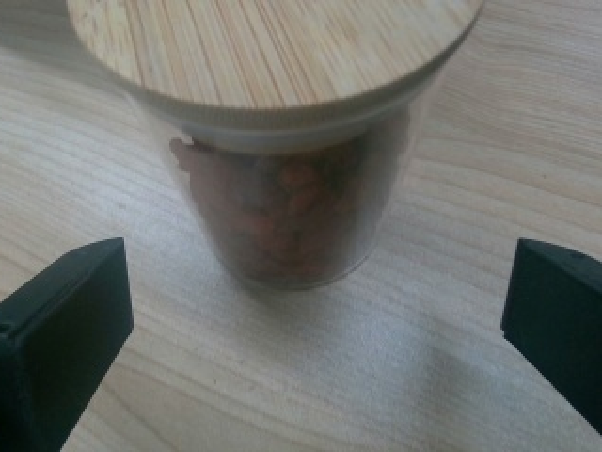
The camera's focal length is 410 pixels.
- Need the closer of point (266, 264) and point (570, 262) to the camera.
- Point (570, 262) is in front.
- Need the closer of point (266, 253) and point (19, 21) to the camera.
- Point (266, 253) is in front.
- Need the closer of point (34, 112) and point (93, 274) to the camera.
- Point (93, 274) is in front.
